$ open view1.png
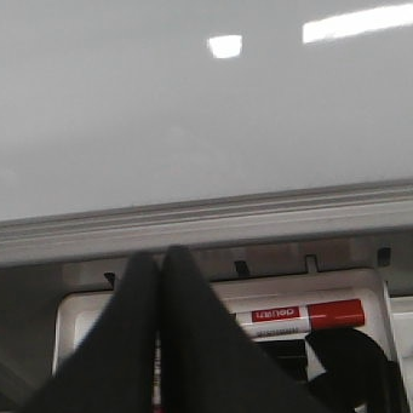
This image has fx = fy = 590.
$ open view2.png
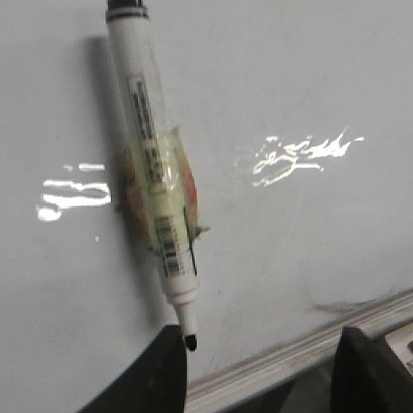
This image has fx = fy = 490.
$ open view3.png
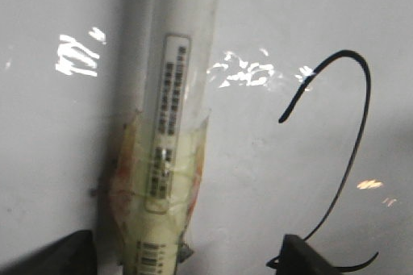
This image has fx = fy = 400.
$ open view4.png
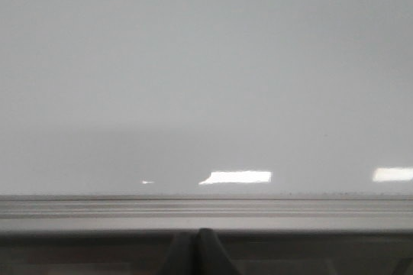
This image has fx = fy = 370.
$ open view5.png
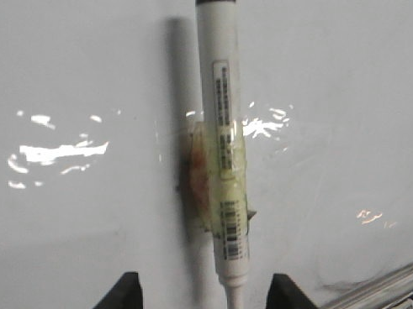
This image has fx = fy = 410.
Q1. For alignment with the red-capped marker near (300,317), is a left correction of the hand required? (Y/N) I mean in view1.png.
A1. N

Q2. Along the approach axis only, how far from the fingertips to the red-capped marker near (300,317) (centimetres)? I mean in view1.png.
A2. 18.7 centimeters

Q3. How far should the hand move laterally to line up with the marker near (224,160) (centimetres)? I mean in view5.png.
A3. right 0.8 centimeters

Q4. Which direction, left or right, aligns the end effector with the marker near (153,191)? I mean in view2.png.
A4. left

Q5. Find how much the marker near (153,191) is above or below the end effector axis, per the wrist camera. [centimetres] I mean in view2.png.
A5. up 1.7 centimeters

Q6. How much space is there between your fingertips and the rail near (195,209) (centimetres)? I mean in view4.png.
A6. 7.1 centimeters

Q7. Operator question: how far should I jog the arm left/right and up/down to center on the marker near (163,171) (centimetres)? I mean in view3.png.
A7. left 0.6 centimeters and up 3.2 centimeters

